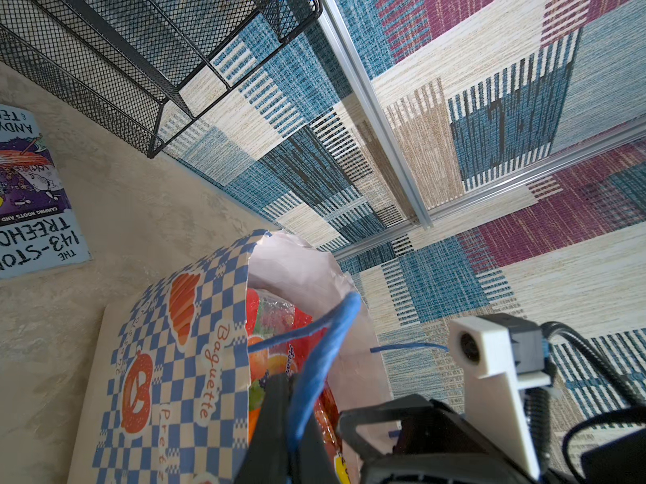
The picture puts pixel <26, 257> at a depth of 0.24m.
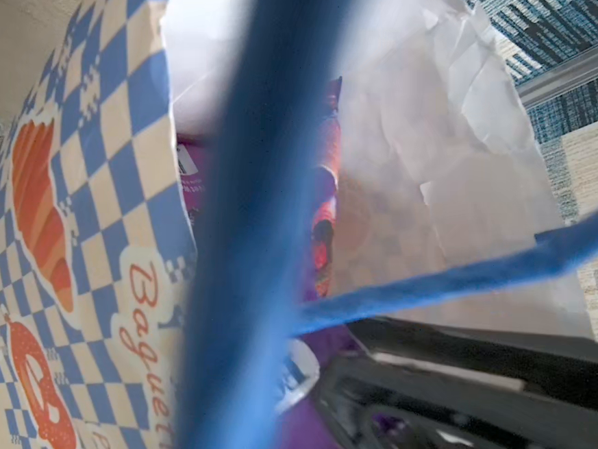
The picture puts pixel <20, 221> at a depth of 0.15m.
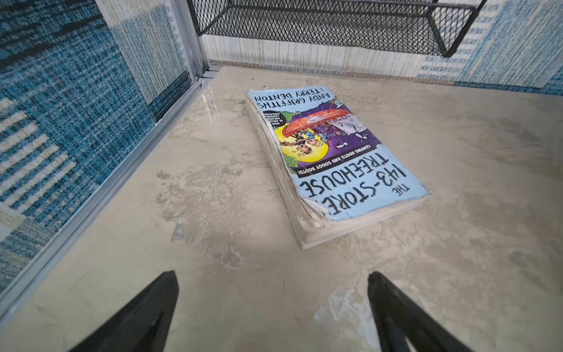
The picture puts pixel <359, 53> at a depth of 0.36m.
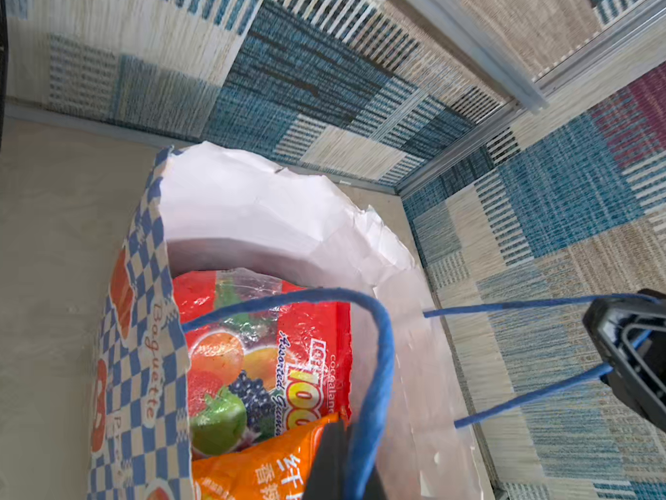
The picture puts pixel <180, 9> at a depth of 0.40m.
